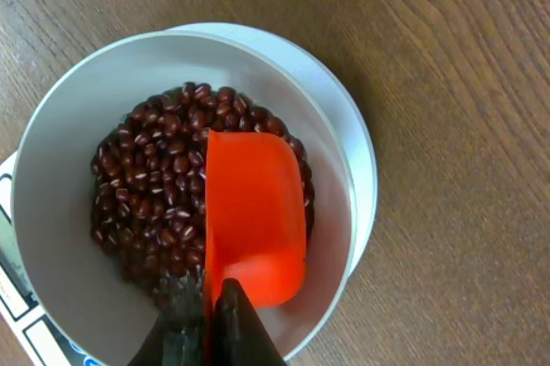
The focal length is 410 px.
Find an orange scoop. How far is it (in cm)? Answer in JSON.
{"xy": [253, 191], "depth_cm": 10.6}
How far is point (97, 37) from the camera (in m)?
0.232
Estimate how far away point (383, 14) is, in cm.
20.1
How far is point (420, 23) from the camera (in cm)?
19.7
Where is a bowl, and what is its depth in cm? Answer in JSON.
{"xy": [100, 308], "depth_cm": 16.1}
